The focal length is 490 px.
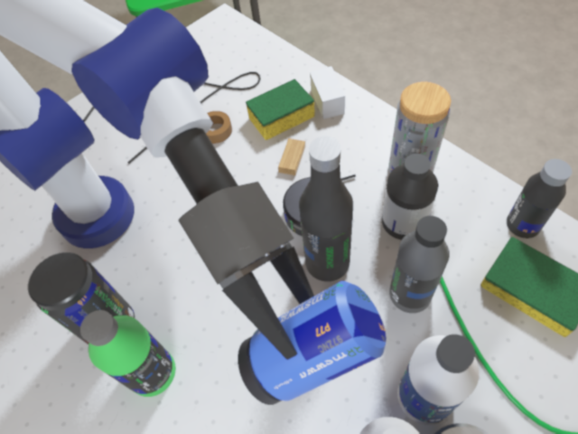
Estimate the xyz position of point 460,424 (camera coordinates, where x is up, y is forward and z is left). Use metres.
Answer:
(-0.214, 0.501, -0.177)

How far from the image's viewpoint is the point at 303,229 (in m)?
0.550

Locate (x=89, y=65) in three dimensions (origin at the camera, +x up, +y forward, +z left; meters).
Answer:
(0.123, 0.402, 0.162)

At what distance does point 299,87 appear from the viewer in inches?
30.47

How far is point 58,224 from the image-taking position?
672 millimetres

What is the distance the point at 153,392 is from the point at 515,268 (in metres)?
0.455

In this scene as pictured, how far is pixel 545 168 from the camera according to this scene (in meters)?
0.555

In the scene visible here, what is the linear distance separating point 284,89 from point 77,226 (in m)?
0.368

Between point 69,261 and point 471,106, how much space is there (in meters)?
1.691

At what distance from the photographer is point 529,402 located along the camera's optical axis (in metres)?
0.537

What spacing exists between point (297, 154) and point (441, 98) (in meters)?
0.227

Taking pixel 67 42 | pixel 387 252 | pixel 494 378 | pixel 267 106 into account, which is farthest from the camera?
pixel 267 106

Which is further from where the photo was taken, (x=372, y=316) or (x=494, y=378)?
(x=494, y=378)

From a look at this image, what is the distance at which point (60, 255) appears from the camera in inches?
20.47

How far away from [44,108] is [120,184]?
0.580ft

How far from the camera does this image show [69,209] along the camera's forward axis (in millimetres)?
641

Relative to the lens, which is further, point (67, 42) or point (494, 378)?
point (494, 378)

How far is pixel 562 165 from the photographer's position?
556 millimetres

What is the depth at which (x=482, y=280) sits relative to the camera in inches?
23.69

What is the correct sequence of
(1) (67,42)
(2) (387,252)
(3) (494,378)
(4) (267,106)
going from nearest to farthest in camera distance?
(1) (67,42) < (3) (494,378) < (2) (387,252) < (4) (267,106)

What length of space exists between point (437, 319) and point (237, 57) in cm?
57.1

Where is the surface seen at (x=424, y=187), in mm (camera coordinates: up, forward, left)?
(35, 575, -160)
